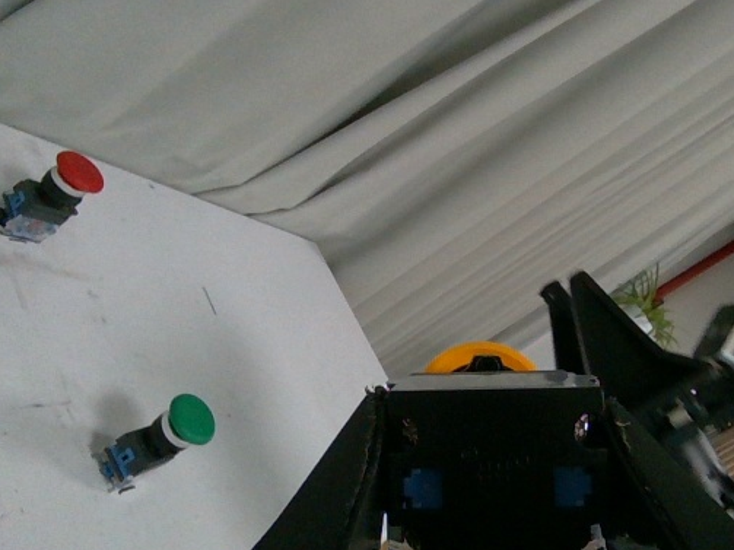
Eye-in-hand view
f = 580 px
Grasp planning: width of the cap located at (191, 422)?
about 32mm

